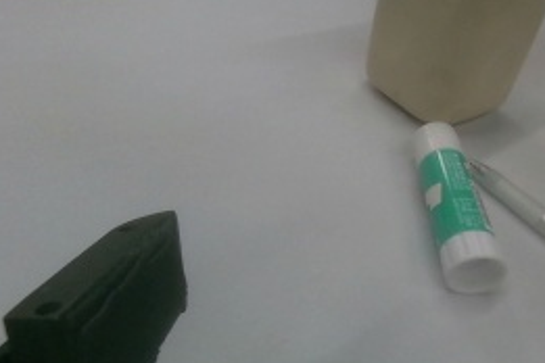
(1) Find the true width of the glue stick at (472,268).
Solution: 0.9 inches
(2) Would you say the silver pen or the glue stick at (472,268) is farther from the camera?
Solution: the silver pen
